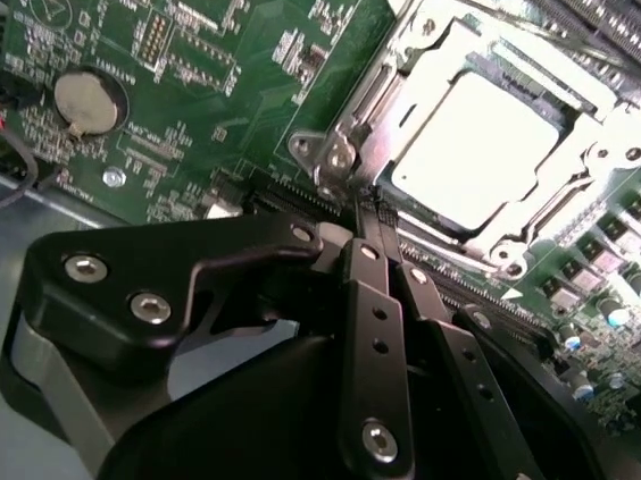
Of the pair point (25,318) and point (534,412), the one farther out is point (534,412).
The distance from point (171,255) to point (293,91) is 80mm.
Seen from the camera, point (454,289) lies at a depth of 176mm.
Relative to the camera, point (185,203) sits at a depth of 168mm.
Going straight from point (534,412) to point (185,203) covers 131mm.
